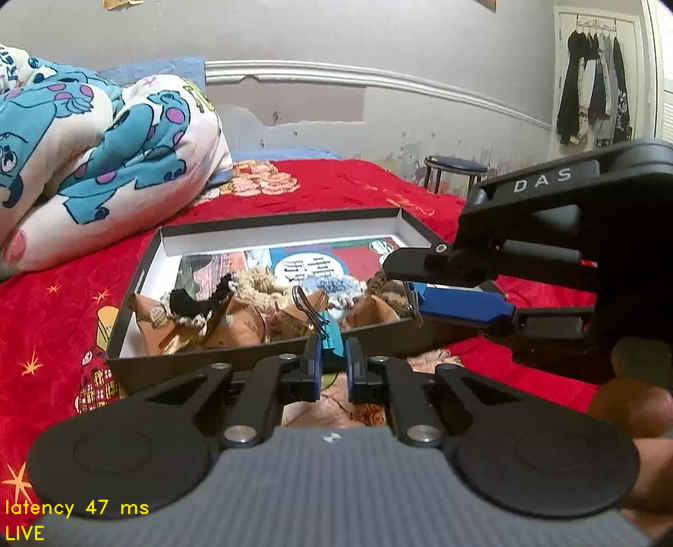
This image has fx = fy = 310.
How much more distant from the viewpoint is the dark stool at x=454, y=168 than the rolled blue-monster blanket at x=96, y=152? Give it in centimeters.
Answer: Compared with the rolled blue-monster blanket at x=96, y=152, the dark stool at x=454, y=168 is farther from the lens by 89.1 cm.
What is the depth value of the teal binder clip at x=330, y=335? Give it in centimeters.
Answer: The distance between the lens and the teal binder clip at x=330, y=335 is 14.3 cm.
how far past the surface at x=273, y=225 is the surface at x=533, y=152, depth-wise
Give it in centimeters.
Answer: Along the optical axis, the surface at x=533, y=152 lies beyond the surface at x=273, y=225 by 178.1 cm.
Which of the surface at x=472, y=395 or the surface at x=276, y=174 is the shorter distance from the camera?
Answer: In the depth comparison of the surface at x=472, y=395 and the surface at x=276, y=174, the closer one is the surface at x=472, y=395.
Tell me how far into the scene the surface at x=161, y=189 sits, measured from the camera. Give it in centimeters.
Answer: In this image, the depth of the surface at x=161, y=189 is roughly 41.0 cm.
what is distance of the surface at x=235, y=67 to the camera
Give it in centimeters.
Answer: Along the camera's viewing axis, the surface at x=235, y=67 is 101.9 cm out.
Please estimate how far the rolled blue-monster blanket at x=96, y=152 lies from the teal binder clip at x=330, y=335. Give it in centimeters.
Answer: Going straight from the rolled blue-monster blanket at x=96, y=152 to the teal binder clip at x=330, y=335 covers 46.0 cm.
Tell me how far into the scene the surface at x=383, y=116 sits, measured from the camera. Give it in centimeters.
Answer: The distance from the camera to the surface at x=383, y=116 comes out to 141.9 cm.
